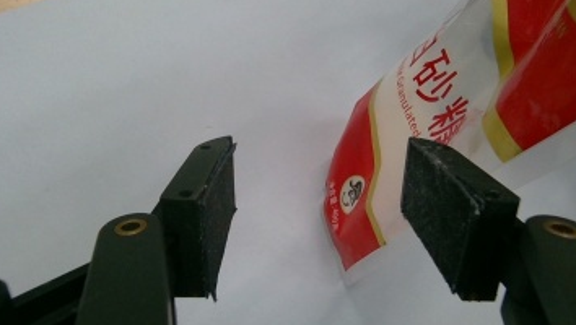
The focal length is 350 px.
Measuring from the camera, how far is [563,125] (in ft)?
0.284

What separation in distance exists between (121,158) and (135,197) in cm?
2.8

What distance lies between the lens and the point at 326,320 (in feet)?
0.659

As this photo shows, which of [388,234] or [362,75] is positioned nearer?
[388,234]

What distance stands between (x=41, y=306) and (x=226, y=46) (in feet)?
0.818

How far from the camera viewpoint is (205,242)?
79 mm

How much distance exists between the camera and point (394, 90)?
175mm

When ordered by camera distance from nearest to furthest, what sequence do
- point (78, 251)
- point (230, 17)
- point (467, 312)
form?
point (78, 251), point (467, 312), point (230, 17)

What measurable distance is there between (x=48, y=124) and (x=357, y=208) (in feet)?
0.633

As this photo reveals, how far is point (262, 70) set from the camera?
11.03 inches

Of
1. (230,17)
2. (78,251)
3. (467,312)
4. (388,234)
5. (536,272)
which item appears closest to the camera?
(536,272)

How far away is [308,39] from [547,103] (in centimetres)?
24.4

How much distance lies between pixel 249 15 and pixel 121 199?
0.192m

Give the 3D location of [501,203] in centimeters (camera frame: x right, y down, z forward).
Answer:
(4.3, 0.8, 7.2)

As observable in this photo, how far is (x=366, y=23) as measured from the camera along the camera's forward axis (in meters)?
0.343

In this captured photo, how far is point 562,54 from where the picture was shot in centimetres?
9.1

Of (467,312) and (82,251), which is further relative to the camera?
(467,312)

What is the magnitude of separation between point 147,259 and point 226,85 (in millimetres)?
215

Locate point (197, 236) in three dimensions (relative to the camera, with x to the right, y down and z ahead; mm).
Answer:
(-20, 16, 77)

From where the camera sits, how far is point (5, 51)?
232 millimetres

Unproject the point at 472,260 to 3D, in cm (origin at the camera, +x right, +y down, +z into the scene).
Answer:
(4.0, 2.1, 7.6)

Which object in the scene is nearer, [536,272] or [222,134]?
[536,272]

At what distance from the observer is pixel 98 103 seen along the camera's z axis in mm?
231
